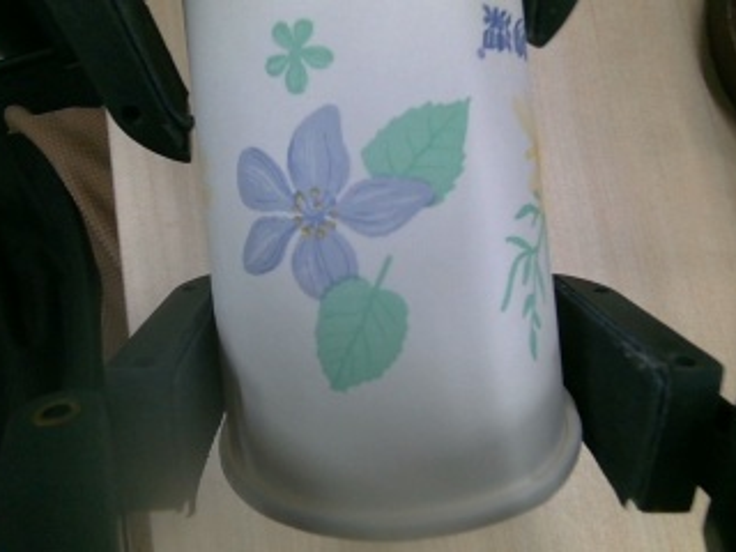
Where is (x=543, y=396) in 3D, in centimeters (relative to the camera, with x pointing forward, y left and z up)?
(6.5, -2.2, -1.5)

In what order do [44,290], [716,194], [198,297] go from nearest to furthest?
[198,297]
[716,194]
[44,290]

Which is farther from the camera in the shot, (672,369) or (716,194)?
(716,194)

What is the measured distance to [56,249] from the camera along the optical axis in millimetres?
241

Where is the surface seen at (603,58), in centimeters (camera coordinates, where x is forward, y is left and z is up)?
(15.7, -7.3, 6.7)

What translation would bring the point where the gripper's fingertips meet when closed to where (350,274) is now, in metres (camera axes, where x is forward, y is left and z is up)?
(-0.057, 0.006, 0.006)

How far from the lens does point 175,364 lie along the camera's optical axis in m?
0.06

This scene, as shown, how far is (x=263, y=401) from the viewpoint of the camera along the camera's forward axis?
0.06 m

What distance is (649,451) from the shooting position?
0.07 m

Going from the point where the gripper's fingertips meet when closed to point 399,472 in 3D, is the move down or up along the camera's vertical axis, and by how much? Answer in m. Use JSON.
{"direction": "down", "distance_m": 0.017}

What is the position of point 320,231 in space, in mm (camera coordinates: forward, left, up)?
(55, 5, 5)

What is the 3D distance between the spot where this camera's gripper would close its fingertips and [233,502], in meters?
0.09

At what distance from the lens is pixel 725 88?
0.497ft

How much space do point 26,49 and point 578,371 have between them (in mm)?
468

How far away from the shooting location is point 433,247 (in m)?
0.06

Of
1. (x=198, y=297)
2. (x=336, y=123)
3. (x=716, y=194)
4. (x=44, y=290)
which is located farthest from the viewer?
(x=44, y=290)

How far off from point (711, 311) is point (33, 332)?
26.2 centimetres

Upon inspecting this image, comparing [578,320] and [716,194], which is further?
[716,194]

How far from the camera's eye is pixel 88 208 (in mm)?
239

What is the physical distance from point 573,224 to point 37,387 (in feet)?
0.74

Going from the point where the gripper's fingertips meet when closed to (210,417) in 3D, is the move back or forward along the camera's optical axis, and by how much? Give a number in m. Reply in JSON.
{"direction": "back", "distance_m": 0.040}

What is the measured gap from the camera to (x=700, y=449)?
65 mm

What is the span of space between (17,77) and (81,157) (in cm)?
15.9

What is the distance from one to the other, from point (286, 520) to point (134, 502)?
1.9cm

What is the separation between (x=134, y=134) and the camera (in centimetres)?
8.0

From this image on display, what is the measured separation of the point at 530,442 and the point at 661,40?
150 millimetres

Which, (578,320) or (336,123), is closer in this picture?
(336,123)
